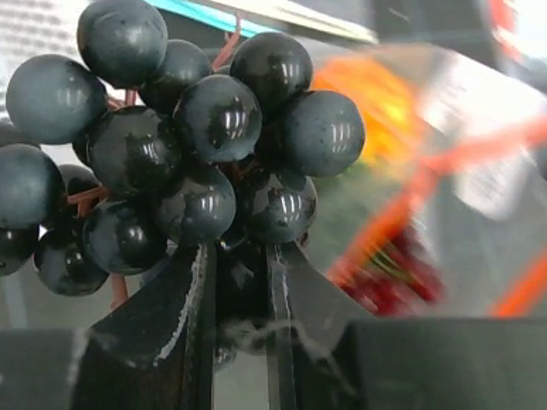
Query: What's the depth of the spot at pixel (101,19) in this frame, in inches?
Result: About 4.2 inches from the camera.
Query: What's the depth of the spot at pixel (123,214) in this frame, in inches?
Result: About 4.5 inches from the camera.
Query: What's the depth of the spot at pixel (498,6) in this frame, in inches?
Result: About 25.0 inches from the camera.
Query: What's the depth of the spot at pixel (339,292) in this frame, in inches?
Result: About 3.8 inches from the camera.
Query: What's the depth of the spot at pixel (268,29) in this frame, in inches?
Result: About 18.9 inches from the camera.
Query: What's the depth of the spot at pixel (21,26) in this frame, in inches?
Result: About 12.6 inches from the camera.
